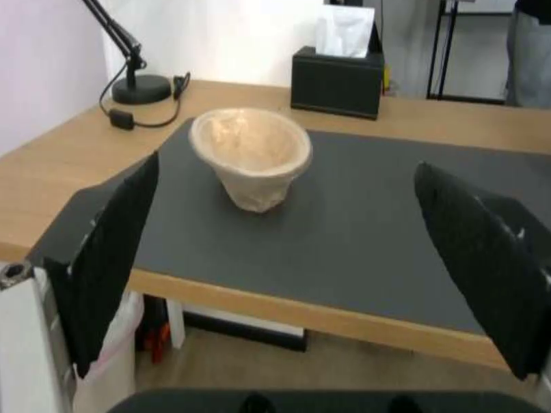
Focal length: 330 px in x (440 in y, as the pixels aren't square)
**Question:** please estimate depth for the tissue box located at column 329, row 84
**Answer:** 73.5cm

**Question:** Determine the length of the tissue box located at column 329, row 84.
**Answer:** 19.6cm

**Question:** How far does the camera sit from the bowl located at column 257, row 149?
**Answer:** 52.1cm

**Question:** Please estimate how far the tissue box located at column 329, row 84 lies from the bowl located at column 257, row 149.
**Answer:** 29.1cm

